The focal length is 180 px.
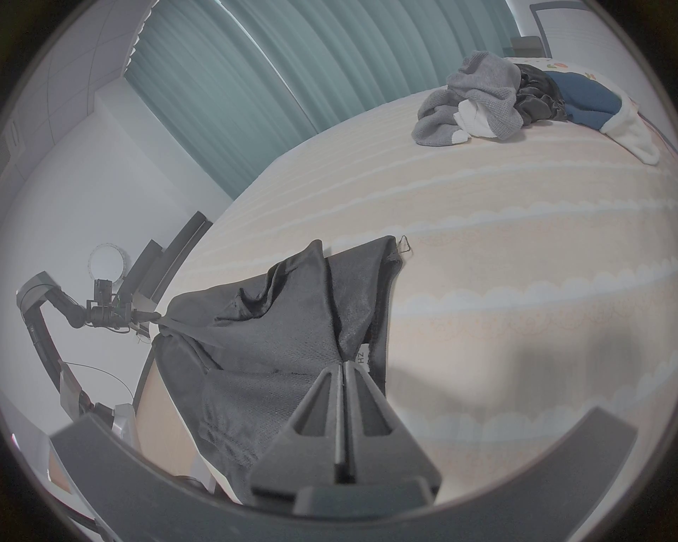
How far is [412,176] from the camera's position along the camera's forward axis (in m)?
0.215

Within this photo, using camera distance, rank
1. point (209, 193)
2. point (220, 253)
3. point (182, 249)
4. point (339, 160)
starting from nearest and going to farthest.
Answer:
point (339, 160) → point (220, 253) → point (182, 249) → point (209, 193)

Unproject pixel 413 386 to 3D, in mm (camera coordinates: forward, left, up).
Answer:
(95, -45, -69)

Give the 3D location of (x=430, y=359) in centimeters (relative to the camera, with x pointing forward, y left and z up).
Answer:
(9.9, -5.7, -5.5)

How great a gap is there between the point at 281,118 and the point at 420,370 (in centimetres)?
188.8

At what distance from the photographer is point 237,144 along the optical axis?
1566 millimetres

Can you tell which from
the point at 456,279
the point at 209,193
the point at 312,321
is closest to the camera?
the point at 456,279

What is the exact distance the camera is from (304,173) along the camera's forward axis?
1.586 feet

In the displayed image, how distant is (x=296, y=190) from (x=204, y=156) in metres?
2.363

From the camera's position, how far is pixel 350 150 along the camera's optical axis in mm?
416

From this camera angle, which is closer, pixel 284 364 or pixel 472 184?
pixel 284 364

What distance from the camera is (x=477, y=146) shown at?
19.0 centimetres

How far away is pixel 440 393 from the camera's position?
3.32 inches

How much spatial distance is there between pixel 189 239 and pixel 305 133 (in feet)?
5.775

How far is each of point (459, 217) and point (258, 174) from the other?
2.289 metres

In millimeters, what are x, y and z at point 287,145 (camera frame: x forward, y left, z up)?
(1486, 480, 1179)

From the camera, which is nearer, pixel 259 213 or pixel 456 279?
pixel 456 279

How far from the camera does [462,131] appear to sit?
21.1cm

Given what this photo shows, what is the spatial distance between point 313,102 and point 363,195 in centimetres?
149.0

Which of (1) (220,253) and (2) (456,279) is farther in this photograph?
(1) (220,253)

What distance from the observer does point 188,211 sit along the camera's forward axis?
1.837m

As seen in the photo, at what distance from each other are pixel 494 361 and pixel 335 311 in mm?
114

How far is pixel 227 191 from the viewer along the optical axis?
222.8 centimetres
